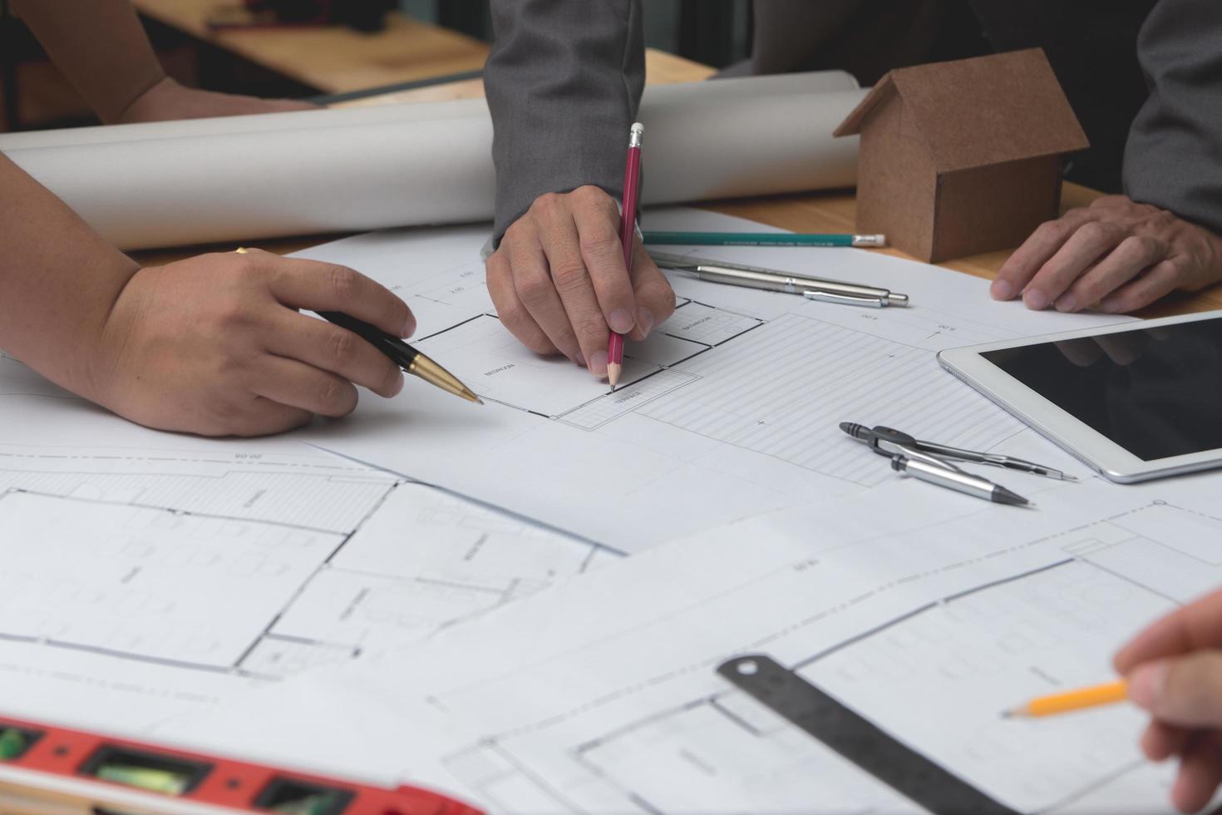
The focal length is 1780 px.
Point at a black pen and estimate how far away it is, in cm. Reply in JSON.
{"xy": [400, 352], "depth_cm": 89.4}
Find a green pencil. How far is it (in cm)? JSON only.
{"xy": [761, 239], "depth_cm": 111.3}
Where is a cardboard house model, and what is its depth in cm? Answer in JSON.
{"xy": [963, 154], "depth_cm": 104.8}
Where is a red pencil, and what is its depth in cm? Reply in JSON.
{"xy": [627, 239], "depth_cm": 97.1}
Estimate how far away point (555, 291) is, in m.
0.952
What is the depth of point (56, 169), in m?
1.062
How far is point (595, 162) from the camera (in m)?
1.046
